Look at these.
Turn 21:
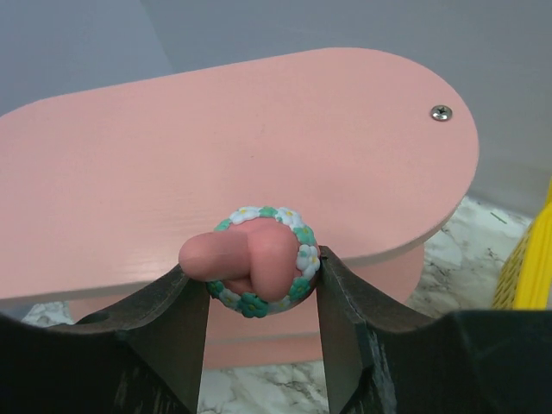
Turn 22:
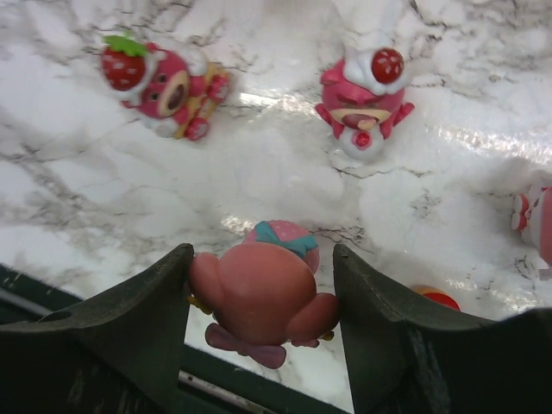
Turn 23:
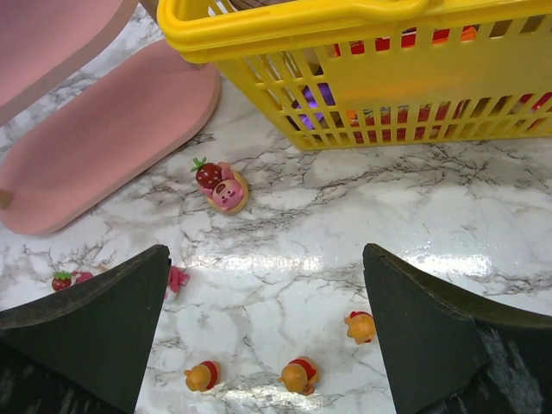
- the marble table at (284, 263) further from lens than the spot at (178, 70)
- no
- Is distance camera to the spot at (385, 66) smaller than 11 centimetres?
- no
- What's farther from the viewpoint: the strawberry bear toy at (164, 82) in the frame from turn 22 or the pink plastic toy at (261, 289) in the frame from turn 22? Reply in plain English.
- It would be the strawberry bear toy.
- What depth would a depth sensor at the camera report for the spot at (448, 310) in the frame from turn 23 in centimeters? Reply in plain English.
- 7.6 centimetres from the camera.
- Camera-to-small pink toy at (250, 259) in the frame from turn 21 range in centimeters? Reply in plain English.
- Roughly 10.9 centimetres from the viewpoint.
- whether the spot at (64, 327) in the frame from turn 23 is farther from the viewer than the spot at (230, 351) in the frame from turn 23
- no
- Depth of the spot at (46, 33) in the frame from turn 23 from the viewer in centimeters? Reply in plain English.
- 31.0 centimetres from the camera.
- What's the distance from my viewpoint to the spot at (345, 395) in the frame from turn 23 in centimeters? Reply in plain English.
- It's about 33.9 centimetres away.
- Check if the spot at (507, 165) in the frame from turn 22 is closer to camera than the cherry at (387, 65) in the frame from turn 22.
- no
